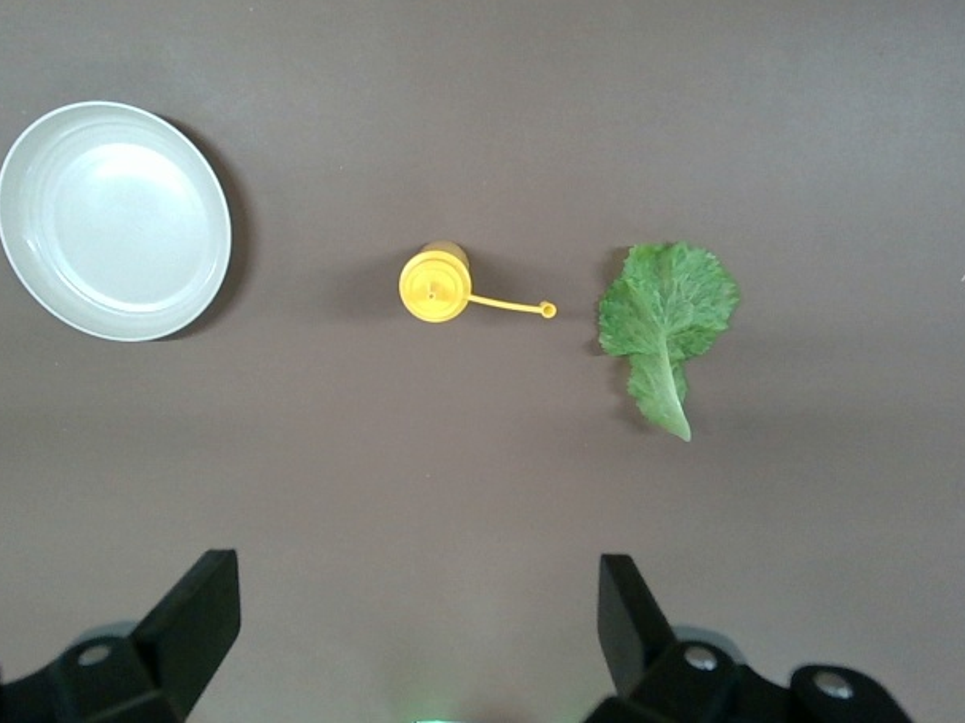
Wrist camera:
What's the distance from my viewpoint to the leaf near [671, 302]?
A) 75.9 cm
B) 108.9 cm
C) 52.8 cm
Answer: C)
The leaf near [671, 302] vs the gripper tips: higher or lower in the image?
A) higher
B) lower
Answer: A)
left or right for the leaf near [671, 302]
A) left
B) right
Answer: B)
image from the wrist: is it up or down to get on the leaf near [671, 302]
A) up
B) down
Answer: A)
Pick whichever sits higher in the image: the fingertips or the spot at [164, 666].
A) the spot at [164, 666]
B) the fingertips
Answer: B)
